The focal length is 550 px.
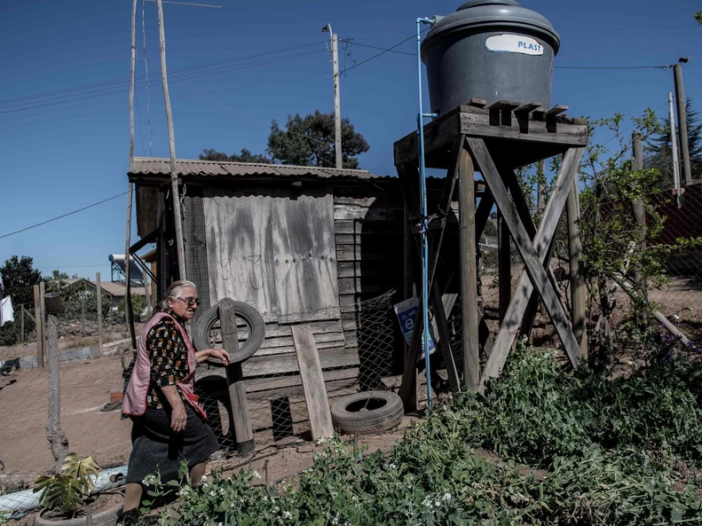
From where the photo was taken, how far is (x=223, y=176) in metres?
6.24

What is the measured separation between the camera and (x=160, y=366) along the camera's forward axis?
3.94 meters

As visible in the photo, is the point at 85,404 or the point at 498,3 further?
the point at 85,404

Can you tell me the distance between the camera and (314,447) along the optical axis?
5.09 meters

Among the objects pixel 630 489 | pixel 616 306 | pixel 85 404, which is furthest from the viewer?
pixel 85 404

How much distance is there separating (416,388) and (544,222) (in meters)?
2.40

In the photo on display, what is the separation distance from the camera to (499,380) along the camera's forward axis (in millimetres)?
4749

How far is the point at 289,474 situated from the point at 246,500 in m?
1.52

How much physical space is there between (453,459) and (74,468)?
2.72 metres

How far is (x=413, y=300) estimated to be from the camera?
5.79 metres

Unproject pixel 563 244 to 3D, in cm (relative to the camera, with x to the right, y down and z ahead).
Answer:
(278, -24, 709)

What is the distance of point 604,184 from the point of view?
5980 millimetres

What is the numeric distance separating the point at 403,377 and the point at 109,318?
21.2m

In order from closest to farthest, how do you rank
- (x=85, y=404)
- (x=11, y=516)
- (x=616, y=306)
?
(x=11, y=516), (x=616, y=306), (x=85, y=404)

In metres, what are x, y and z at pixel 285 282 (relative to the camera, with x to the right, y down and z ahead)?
(-0.77, 0.23, 6.58)

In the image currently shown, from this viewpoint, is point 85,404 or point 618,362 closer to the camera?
point 618,362

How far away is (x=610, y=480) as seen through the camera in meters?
3.14

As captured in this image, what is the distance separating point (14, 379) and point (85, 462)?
10.6 meters

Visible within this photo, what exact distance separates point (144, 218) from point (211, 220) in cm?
578

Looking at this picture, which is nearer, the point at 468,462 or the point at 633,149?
the point at 468,462

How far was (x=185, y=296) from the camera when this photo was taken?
13.7 ft

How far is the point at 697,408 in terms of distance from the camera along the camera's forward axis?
12.8 feet

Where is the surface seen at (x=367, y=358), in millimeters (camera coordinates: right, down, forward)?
(219, 1220, 6971)
